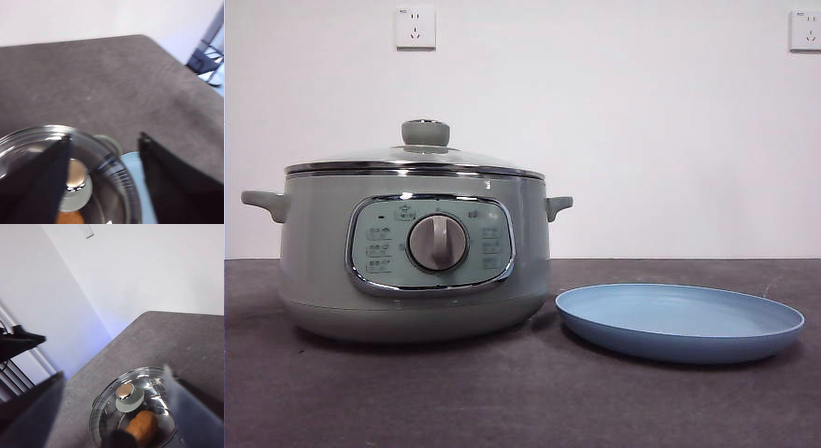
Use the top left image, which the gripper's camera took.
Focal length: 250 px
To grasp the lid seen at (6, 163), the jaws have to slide left.
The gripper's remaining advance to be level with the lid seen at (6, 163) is 20.3 centimetres.
